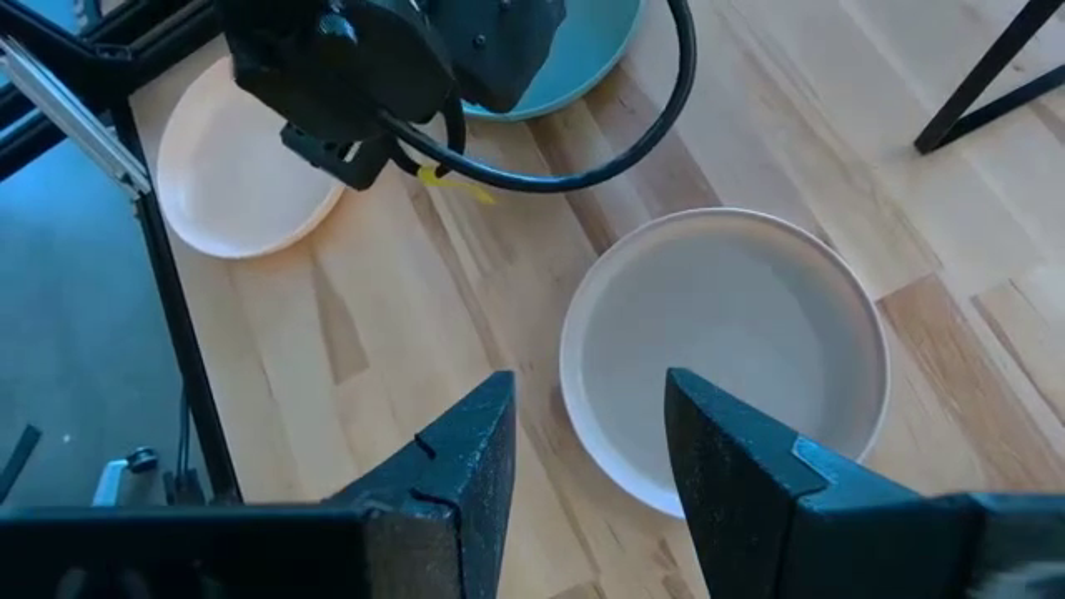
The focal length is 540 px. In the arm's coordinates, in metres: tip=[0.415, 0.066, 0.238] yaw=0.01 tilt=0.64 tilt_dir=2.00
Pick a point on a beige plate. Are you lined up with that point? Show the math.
Beige plate: pixel (245, 198)
Going straight down, the gripper lands at: (671, 413)
Gap right in the picture ≈ -0.336 m
Gap up in the picture ≈ 0.173 m
Picture right, in the arm's axes = (cos(yaw), sin(yaw)) = (cos(0.01), sin(0.01)) = (1.000, 0.010)
Picture up, in the arm's axes = (-sin(yaw), cos(yaw)) = (-0.010, 1.000)
Move = gap right * picture right + gap up * picture up = -0.336 * (1.000, 0.010) + 0.173 * (-0.010, 1.000) = (-0.338, 0.170) m
New position = tip + move = (0.415, 0.066) + (-0.338, 0.170) = (0.077, 0.236) m
Length of the move = sqrt((-0.338)^2 + 0.170^2) = 0.378 m
Lined up (within 0.02 m)? 0.378 >= 0.02, so no
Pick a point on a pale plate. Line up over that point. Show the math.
Pale plate: pixel (719, 297)
Going straight down, the gripper lands at: (671, 413)
Gap right in the picture ≈ 0.033 m
Gap up in the picture ≈ 0.072 m
Picture right, in the arm's axes = (cos(yaw), sin(yaw)) = (cos(0.01), sin(0.01)) = (1.000, 0.010)
Picture up, in the arm's axes = (-sin(yaw), cos(yaw)) = (-0.010, 1.000)
Move = gap right * picture right + gap up * picture up = 0.033 * (1.000, 0.010) + 0.072 * (-0.010, 1.000) = (0.032, 0.072) m
New position = tip + move = (0.415, 0.066) + (0.032, 0.072) = (0.447, 0.138) m
Length of the move = sqrt(0.032^2 + 0.072^2) = 0.079 m
Lined up before moving (within 0.02 m)? 0.079 >= 0.02, so no
